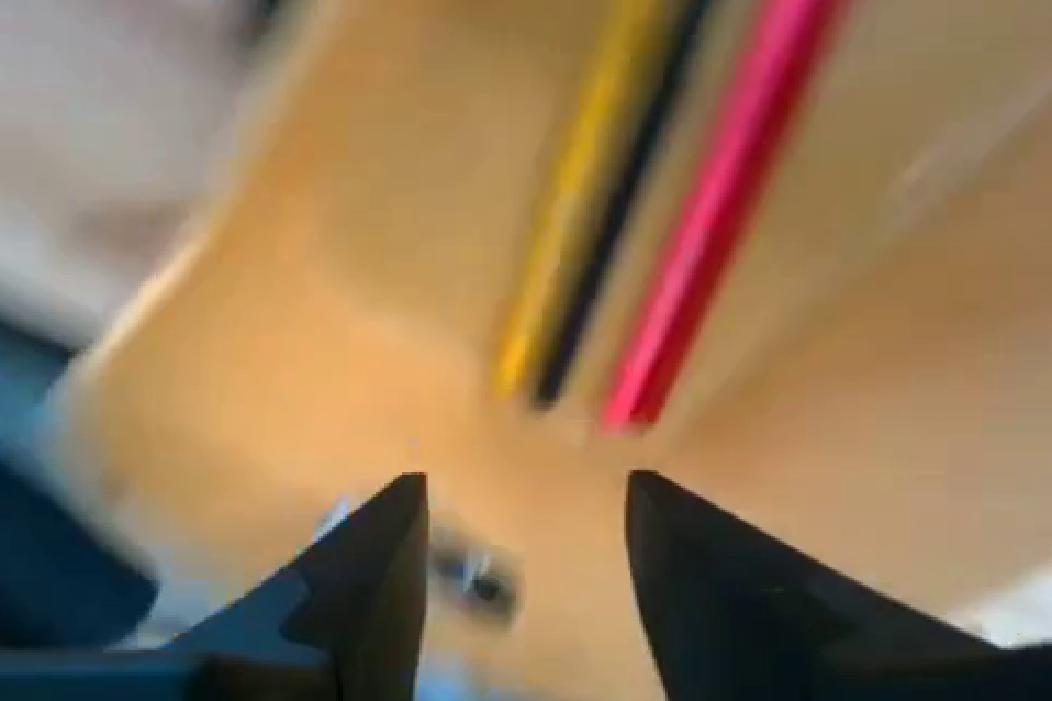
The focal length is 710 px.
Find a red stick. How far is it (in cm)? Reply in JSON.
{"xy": [793, 23], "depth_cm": 14.0}
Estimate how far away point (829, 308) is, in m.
0.18
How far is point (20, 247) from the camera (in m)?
0.17
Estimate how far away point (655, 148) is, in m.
0.16
